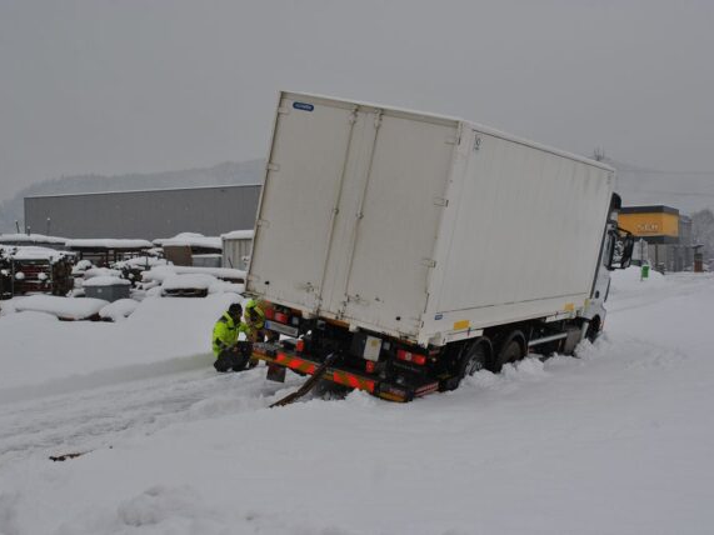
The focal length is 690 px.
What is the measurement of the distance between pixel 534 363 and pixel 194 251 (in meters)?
20.8

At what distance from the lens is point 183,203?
47.5 metres

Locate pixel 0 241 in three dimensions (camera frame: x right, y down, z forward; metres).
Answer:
(-15.17, -1.09, 29.94)

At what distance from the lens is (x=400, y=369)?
25.8ft

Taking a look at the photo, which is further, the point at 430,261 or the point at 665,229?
the point at 665,229

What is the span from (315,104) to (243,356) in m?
3.93

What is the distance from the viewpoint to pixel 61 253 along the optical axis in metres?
17.3

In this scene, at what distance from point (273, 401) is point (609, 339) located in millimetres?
7759

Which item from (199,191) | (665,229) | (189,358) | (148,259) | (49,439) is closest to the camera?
(49,439)

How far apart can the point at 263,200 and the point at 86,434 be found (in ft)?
10.4

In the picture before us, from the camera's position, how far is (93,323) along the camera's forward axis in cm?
1277

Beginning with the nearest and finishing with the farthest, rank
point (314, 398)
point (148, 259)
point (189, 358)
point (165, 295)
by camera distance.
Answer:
point (314, 398)
point (189, 358)
point (165, 295)
point (148, 259)

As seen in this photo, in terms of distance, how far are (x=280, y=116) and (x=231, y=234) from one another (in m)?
14.5

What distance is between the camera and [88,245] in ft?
94.4

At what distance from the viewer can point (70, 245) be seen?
96.7 feet

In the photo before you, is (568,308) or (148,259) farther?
(148,259)

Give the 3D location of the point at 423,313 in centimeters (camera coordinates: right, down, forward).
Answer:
(69, 47, 719)

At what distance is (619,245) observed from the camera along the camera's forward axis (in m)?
12.9

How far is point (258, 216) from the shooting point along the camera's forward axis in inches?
325

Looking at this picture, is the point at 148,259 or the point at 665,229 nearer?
the point at 148,259

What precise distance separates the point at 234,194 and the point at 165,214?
6.35 meters

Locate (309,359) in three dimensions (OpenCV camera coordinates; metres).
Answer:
(-0.57, 1.11, 8.40)

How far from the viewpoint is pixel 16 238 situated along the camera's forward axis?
30.1 meters
